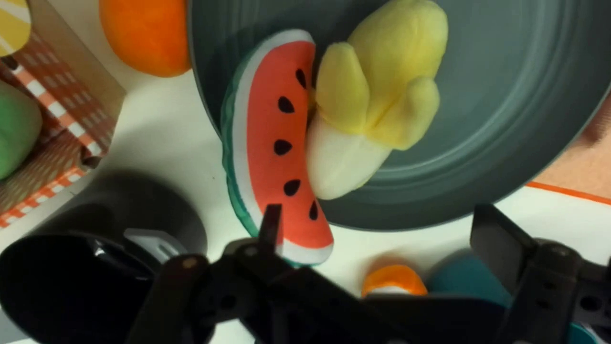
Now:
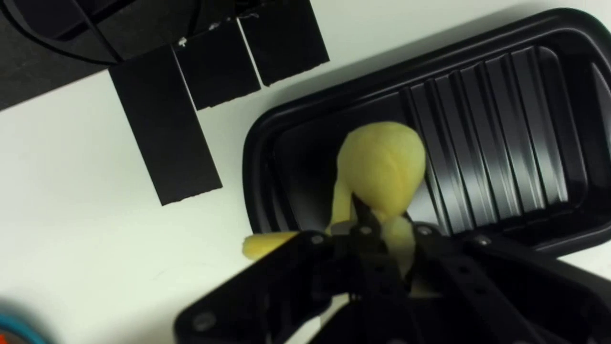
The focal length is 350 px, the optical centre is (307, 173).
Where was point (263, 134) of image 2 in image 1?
out of view
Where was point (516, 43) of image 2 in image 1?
out of view
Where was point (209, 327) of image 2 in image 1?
on the gripper
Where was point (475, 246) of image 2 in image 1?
on the gripper
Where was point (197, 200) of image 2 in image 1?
out of view
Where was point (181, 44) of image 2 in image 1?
out of view
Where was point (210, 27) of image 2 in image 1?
out of view
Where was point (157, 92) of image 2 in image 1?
out of view
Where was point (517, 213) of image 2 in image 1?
out of view
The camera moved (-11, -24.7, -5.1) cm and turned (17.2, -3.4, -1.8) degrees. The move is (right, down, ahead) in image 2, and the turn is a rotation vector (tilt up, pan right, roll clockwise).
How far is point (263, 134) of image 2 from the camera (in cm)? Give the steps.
In image 1: out of view, so can't triangulate
Depth ≈ 22.7 cm
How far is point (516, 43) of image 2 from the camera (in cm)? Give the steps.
In image 1: out of view, so can't triangulate
Depth ≈ 21.9 cm
